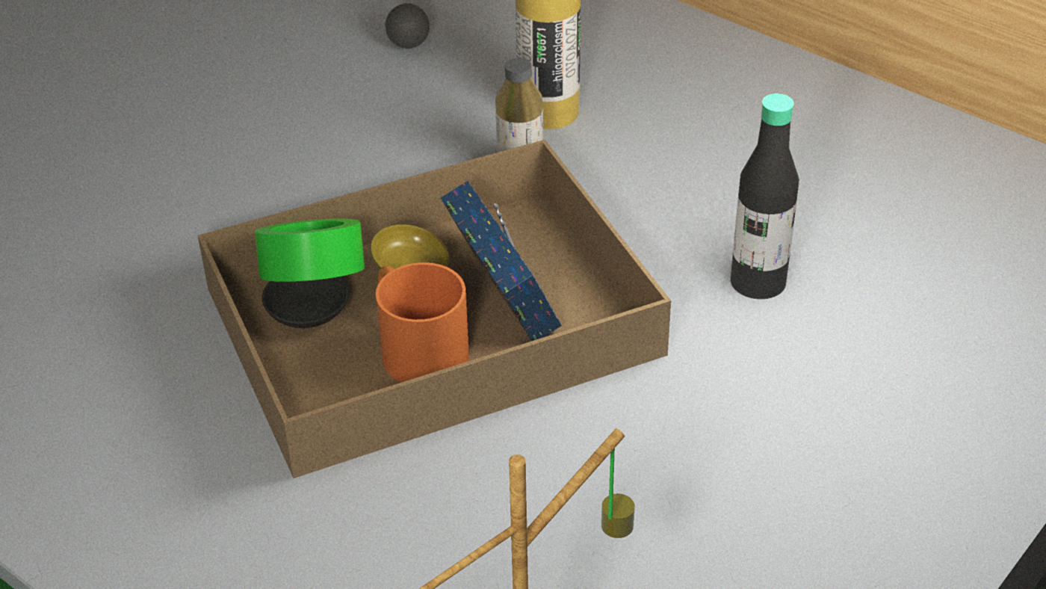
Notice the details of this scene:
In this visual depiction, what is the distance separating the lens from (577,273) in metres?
1.710

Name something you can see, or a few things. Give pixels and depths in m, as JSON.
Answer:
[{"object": "box", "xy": [501, 261], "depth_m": 1.591}, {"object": "cap", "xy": [619, 516], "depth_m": 1.229}]

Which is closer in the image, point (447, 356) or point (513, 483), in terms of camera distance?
point (513, 483)

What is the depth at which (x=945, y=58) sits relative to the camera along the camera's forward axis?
1905 millimetres

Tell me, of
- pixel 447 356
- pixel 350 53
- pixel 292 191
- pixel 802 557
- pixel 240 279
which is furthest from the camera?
pixel 350 53

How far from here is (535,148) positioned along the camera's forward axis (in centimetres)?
176.8

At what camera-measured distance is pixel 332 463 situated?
1.506 meters

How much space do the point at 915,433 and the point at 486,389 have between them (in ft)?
1.370

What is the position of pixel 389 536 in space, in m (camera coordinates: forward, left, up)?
(1.442, 0.122, -0.221)

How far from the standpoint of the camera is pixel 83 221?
1794mm

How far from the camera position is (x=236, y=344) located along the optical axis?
63.44 inches

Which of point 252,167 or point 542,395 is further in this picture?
point 252,167

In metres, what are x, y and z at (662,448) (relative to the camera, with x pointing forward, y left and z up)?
(1.519, -0.134, -0.148)

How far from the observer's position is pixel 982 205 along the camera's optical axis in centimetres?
179.1

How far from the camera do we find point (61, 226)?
1788 mm

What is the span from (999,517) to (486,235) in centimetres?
57.0

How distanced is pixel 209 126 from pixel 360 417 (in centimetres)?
59.5

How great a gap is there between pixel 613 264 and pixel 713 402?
200 mm
